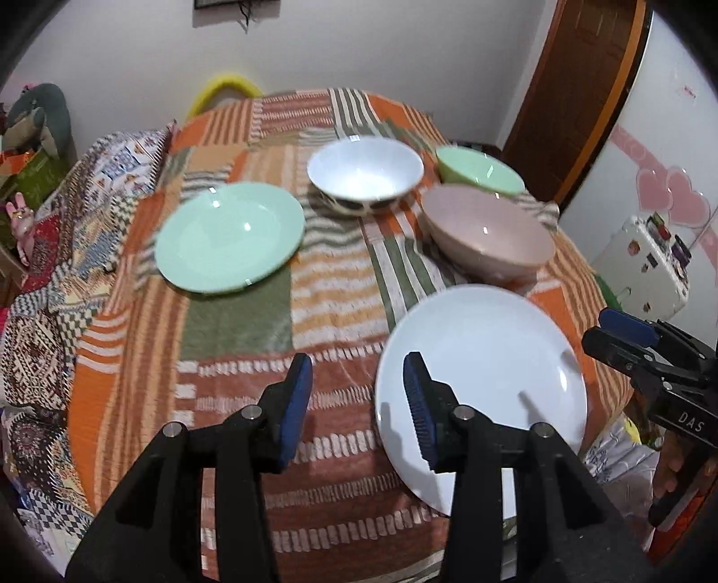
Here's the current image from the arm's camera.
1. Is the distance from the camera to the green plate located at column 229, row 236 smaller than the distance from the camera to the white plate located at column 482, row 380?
no
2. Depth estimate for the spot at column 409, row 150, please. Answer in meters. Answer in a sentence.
The spot at column 409, row 150 is at a depth of 0.335 m.
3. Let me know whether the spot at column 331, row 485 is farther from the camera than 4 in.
yes
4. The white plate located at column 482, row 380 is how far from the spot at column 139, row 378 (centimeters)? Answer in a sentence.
Between the spot at column 139, row 378 and the white plate located at column 482, row 380, the distance is 30.0 cm.
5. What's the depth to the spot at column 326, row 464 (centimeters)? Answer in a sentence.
In this image, the depth of the spot at column 326, row 464 is roughly 16.8 cm.
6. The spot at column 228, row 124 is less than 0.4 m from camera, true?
no
